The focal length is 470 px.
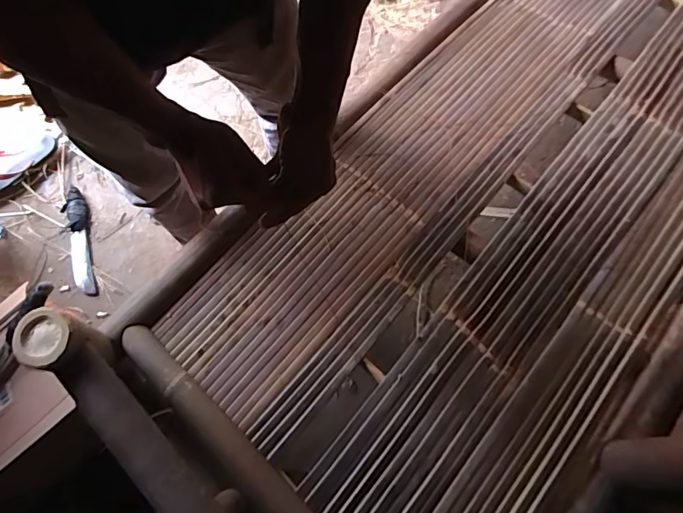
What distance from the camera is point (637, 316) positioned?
31.20 inches

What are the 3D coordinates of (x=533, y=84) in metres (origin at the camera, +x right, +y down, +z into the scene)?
(0.377, -0.350, 0.967)

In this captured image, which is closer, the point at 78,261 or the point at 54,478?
the point at 54,478

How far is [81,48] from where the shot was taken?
36.9 centimetres

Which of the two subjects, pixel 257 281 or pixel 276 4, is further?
pixel 257 281

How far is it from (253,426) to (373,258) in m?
0.32

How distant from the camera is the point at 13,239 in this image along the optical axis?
1088 millimetres

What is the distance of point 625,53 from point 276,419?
983 millimetres

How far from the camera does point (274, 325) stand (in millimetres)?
759

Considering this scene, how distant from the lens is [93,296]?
105.8 cm

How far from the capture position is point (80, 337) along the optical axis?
1.934ft

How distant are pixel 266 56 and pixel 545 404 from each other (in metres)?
0.63

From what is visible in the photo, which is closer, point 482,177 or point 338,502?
point 338,502

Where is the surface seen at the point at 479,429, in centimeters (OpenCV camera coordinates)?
(18.6, 23.7, 73.8)

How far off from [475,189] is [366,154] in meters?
0.20

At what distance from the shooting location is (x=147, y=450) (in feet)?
1.83

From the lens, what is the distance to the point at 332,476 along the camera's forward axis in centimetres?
69.9

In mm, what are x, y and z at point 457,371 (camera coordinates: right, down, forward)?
(164, 164, 757)

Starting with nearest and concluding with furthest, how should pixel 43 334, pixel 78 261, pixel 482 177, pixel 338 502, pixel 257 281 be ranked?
pixel 43 334, pixel 338 502, pixel 257 281, pixel 482 177, pixel 78 261

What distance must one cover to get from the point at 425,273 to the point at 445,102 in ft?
1.20

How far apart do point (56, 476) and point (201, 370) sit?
36.6 cm

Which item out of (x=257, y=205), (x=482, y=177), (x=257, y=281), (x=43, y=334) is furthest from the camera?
(x=482, y=177)

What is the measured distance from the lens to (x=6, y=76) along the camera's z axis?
1221 mm
